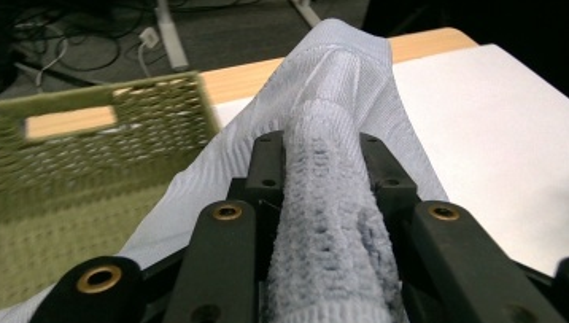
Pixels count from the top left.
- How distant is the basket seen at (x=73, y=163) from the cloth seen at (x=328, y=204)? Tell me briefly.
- Estimated: 37.2 cm.
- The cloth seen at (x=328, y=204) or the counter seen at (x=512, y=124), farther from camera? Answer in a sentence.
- The counter is further.
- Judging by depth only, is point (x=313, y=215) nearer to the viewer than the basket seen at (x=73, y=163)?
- Yes
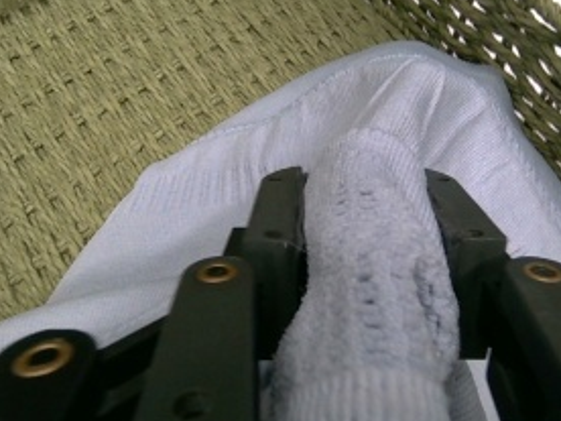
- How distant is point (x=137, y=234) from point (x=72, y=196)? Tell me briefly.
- Estimated: 4.0 cm.
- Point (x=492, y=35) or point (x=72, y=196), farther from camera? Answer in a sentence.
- Point (x=72, y=196) is further.
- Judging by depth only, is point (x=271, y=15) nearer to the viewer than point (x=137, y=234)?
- No
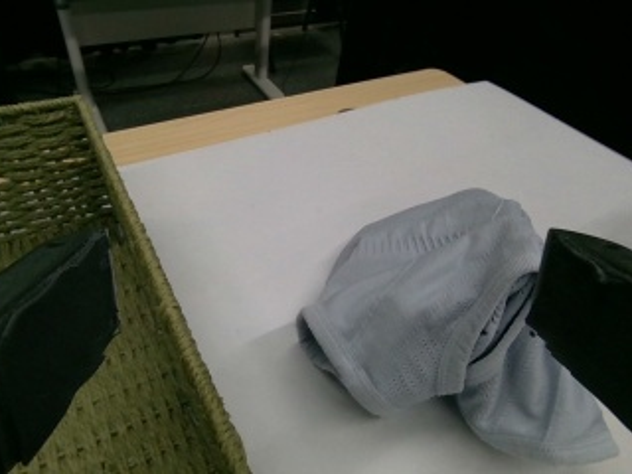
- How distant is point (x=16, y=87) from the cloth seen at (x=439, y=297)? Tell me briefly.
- Estimated: 200.0 cm.
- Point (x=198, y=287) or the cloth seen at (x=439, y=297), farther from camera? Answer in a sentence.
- Point (x=198, y=287) is further.
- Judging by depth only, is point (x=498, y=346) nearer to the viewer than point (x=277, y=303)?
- Yes
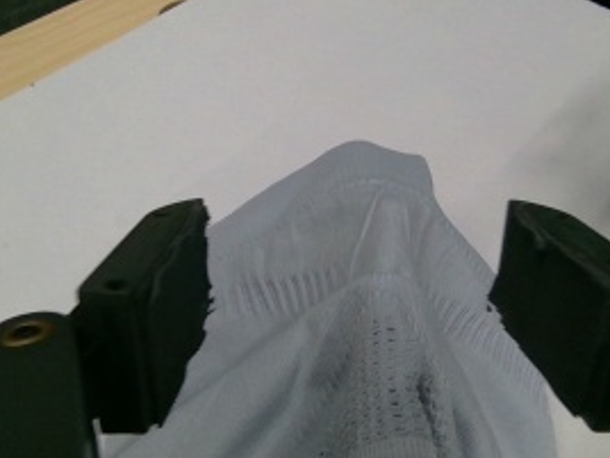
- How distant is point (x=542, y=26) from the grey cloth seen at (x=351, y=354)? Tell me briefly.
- Estimated: 38.7 cm.
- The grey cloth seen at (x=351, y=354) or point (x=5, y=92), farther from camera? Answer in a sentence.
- Point (x=5, y=92) is further.
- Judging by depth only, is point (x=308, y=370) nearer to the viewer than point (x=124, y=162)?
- Yes
